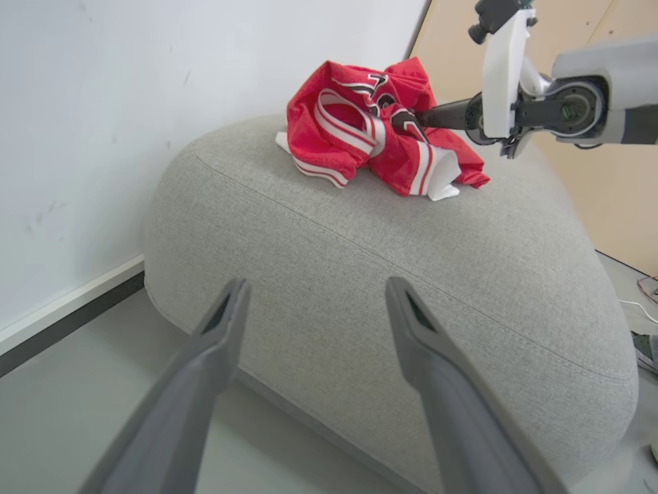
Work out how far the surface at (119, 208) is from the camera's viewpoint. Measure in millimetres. ~473 millimeters
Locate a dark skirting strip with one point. (7, 357)
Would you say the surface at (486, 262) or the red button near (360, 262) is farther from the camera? This image doesn't seem to have a red button in it.
